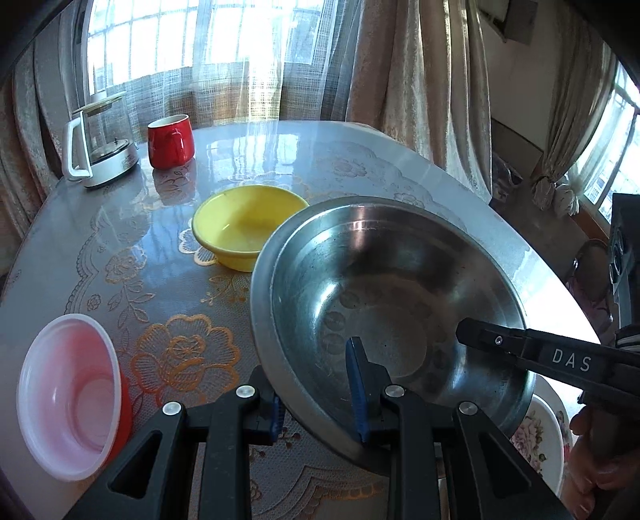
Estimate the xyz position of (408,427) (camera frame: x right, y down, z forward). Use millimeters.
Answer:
(27, 44, 60)

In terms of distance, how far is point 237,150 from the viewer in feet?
1.382

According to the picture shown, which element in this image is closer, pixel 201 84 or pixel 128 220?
pixel 128 220

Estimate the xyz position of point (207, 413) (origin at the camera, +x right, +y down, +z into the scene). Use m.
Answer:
(-0.038, 0.046, 0.069)

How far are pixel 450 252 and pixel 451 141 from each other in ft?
3.513

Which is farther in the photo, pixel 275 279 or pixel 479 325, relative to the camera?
pixel 479 325

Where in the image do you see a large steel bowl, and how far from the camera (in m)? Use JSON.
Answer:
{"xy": [383, 303], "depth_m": 0.170}

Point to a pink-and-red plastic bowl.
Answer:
(68,397)

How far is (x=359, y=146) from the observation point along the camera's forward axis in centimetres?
53.0

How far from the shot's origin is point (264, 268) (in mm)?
109

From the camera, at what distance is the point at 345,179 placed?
1.272ft

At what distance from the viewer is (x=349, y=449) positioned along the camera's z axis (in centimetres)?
6.5

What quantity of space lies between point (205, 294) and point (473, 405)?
0.211 meters

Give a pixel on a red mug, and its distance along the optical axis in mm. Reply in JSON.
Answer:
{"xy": [170, 139], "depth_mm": 303}

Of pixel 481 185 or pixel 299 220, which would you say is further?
pixel 481 185

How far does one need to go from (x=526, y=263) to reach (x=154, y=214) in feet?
2.035

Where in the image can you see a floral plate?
(540,437)

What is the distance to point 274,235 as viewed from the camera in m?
0.124

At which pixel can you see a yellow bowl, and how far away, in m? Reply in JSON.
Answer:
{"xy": [249, 229], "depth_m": 0.263}

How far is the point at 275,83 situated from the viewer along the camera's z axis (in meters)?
0.698

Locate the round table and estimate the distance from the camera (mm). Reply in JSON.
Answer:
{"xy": [168, 303], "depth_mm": 191}

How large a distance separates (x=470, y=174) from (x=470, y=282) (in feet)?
4.289

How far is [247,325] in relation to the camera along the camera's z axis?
0.193 metres
